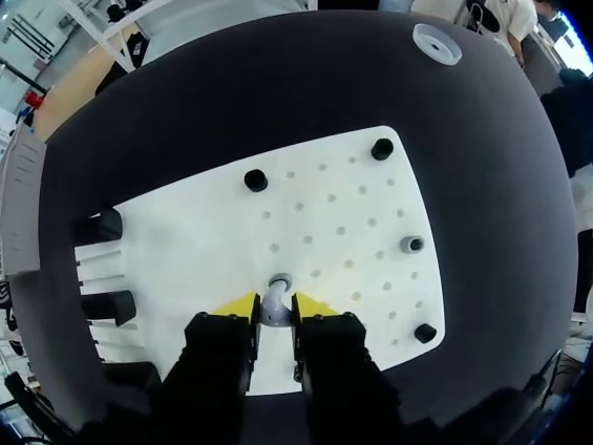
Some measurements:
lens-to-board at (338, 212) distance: 5.1 inches.
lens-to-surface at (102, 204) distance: 5.7 inches.
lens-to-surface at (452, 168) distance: 5.3 inches.
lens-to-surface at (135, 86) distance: 6.3 inches.
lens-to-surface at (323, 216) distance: 5.1 inches.
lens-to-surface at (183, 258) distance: 5.1 inches.
